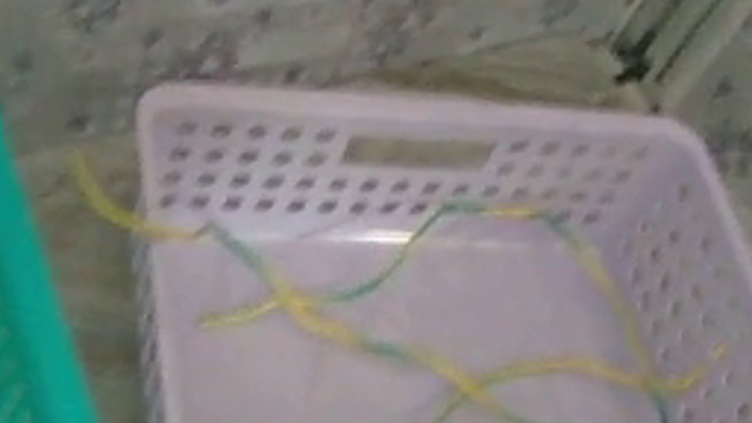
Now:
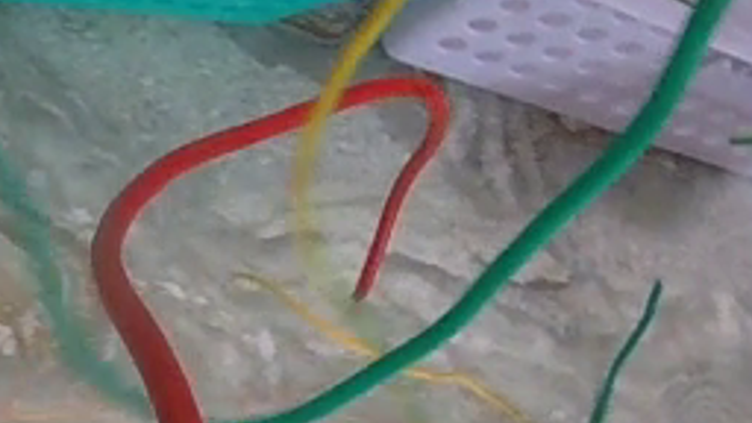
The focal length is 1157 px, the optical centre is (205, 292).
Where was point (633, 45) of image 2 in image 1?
out of view
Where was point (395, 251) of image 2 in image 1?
out of view
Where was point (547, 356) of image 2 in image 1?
out of view
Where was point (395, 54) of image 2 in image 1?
out of view
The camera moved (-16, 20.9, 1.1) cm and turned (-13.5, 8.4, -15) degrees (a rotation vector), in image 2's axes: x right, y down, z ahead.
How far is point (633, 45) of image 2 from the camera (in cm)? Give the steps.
In image 1: out of view, so can't triangulate
Estimated depth ≈ 35.0 cm
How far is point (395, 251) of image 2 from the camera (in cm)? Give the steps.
In image 1: out of view, so can't triangulate
Estimated depth ≈ 36.4 cm
